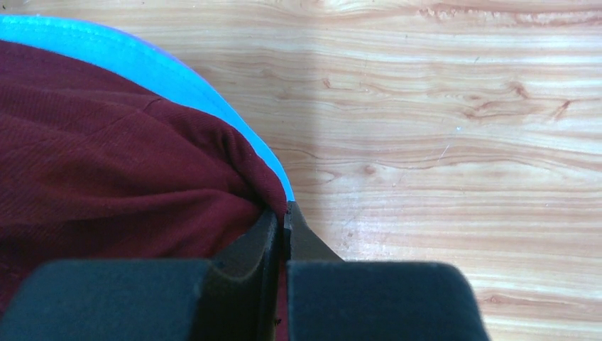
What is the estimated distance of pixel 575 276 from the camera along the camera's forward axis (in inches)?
10.30

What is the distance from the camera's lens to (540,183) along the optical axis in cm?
25.7

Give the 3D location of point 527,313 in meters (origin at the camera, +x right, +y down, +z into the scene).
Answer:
(0.203, 0.128, 0.267)

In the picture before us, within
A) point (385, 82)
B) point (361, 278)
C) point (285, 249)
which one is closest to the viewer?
point (361, 278)

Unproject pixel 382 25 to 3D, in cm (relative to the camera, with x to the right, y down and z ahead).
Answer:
(7.1, -12.1, 25.6)

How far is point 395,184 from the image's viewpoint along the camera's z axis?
0.874 feet

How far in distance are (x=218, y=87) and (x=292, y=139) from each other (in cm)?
8.1

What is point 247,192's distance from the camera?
0.144 meters

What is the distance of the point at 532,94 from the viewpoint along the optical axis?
0.826 ft

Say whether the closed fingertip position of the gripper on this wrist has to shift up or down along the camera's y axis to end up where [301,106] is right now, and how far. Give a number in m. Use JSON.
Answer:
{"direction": "up", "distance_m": 0.073}

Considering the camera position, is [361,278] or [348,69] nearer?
[361,278]

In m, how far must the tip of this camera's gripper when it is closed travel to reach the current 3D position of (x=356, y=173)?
0.133

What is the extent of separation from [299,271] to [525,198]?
0.298m

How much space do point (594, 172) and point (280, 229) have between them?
0.960ft

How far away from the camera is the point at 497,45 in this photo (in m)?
0.251

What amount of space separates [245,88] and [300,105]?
0.166 feet

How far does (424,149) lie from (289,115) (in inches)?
4.76

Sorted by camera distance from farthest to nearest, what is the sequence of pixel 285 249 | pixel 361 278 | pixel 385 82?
1. pixel 385 82
2. pixel 285 249
3. pixel 361 278

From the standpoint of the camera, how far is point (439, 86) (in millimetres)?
257

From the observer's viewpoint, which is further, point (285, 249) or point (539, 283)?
point (539, 283)

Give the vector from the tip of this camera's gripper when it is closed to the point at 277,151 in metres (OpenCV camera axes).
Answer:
(-0.012, -0.035, 0.122)

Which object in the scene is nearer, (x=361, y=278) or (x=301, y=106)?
(x=361, y=278)

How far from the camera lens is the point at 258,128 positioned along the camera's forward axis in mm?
271

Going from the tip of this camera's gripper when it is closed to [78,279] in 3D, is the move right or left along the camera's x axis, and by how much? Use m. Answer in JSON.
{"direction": "left", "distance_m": 0.018}

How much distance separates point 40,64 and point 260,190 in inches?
5.14

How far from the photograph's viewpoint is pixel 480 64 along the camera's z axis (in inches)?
9.96

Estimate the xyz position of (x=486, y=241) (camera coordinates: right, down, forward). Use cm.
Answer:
(16.5, 6.4, 26.5)
